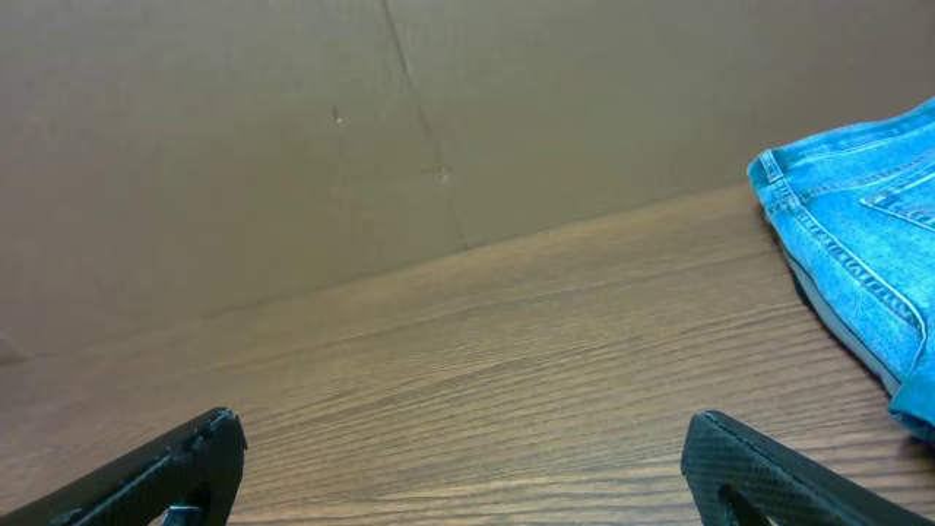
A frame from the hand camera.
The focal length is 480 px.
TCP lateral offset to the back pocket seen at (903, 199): Right by 34.0 centimeters.
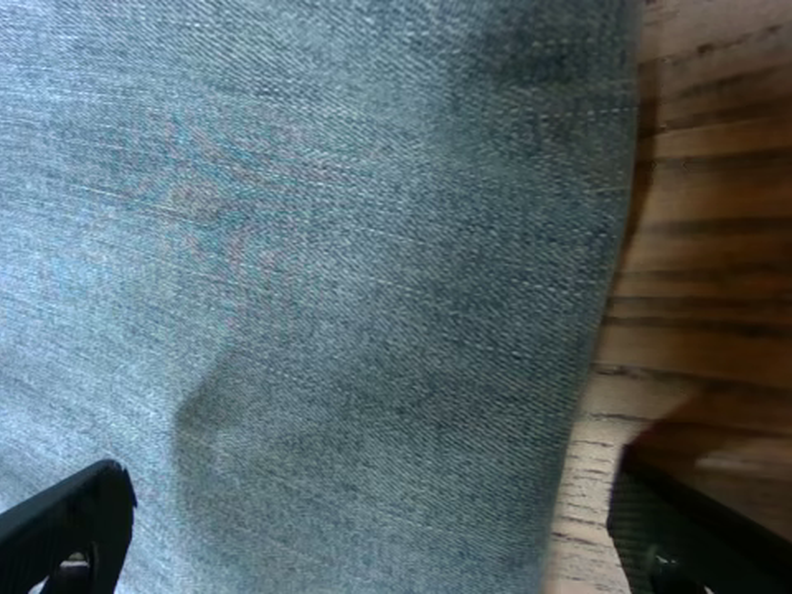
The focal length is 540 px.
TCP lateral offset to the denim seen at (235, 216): Left by 2.8 centimeters.
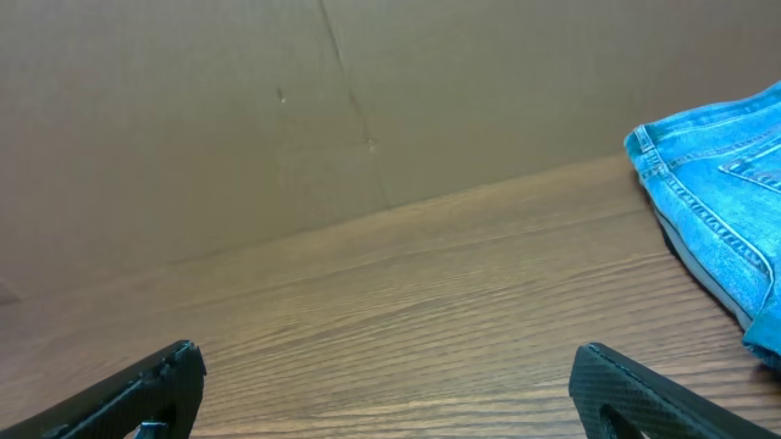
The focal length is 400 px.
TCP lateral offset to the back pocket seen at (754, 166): Right by 34.0 centimeters.
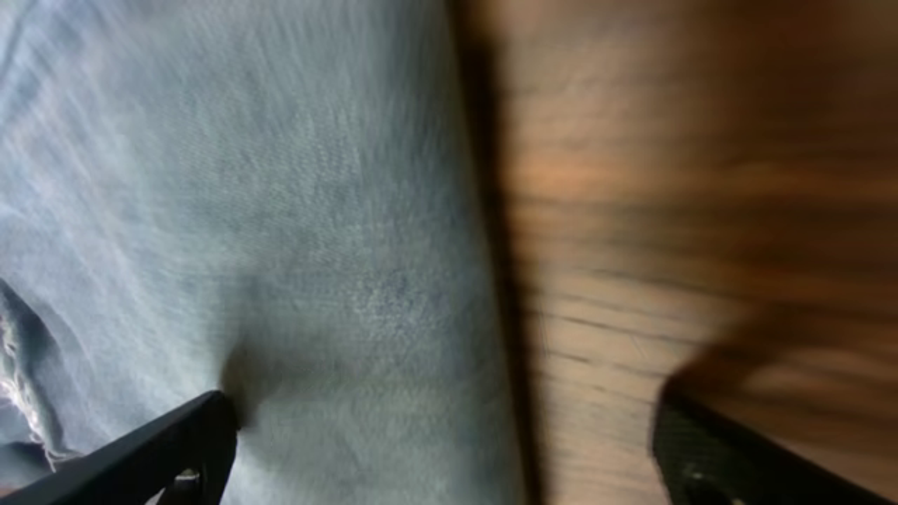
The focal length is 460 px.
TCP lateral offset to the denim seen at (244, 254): Left by 5.0 centimeters.
